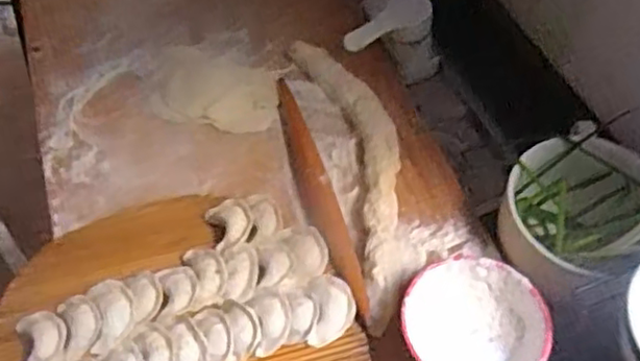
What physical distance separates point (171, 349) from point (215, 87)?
0.302 meters

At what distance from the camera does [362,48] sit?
0.739 m

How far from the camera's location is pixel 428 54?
2.536ft

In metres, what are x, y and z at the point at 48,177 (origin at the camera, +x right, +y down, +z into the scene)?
(-0.279, -0.003, 0.694)

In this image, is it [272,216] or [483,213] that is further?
[483,213]

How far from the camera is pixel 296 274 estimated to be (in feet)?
1.935

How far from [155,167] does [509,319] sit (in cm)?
37.0

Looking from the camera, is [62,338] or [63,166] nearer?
[62,338]

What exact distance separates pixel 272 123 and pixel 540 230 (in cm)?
29.2

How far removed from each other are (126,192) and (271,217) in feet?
0.519

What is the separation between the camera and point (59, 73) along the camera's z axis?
76.9 cm

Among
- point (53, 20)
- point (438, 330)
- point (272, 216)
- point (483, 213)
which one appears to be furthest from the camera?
point (53, 20)

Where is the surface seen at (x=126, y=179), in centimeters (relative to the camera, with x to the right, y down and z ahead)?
(-19.6, -0.1, 68.4)

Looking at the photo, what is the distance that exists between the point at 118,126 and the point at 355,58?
0.266 meters

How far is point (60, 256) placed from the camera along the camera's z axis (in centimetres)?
61.8

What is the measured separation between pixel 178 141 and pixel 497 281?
352 millimetres

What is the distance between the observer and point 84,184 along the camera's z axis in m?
0.686

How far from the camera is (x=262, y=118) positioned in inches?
28.28

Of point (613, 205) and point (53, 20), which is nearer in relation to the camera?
point (613, 205)

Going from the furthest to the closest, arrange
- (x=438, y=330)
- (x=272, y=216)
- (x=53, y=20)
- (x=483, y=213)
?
1. (x=53, y=20)
2. (x=483, y=213)
3. (x=272, y=216)
4. (x=438, y=330)

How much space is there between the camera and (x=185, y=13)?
0.813 meters

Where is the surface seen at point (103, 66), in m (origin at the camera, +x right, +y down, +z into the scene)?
(-0.247, -0.130, 0.770)

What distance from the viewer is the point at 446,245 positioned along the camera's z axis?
0.630 metres
